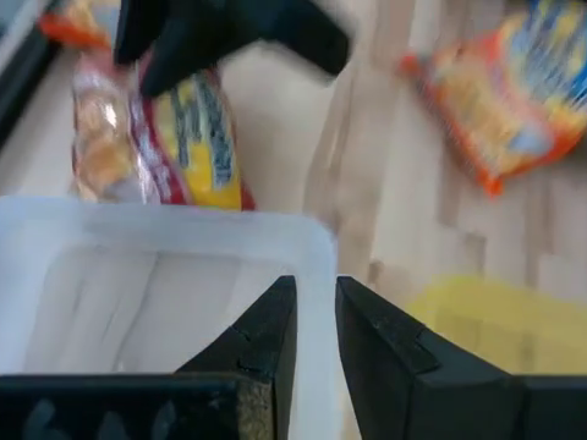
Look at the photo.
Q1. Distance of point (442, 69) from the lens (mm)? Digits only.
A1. 327

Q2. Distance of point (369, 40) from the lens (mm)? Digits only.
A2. 362

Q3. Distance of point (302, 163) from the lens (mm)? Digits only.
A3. 309

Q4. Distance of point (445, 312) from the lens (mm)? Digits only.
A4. 288

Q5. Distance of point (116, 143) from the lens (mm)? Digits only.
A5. 249

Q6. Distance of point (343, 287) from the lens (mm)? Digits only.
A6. 97

